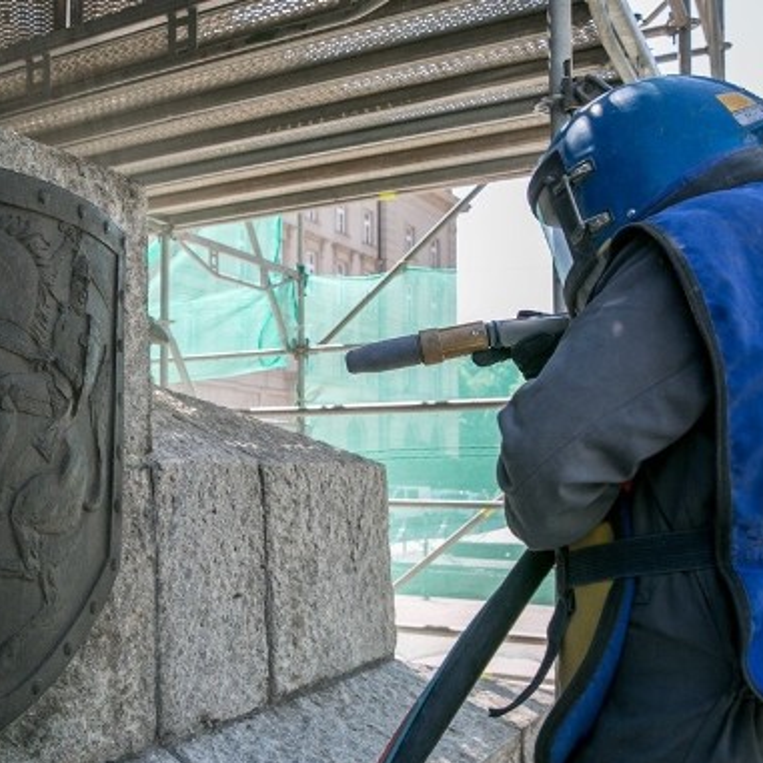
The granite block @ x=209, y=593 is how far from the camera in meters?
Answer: ~2.76 m.
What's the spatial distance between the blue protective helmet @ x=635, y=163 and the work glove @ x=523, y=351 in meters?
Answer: ~0.32 m.
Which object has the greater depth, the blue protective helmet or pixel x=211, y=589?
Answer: Pixel x=211, y=589.
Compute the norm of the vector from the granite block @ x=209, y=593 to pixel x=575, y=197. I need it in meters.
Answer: ~1.07 m.
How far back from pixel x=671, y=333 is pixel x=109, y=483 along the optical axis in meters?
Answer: ~0.55 m.
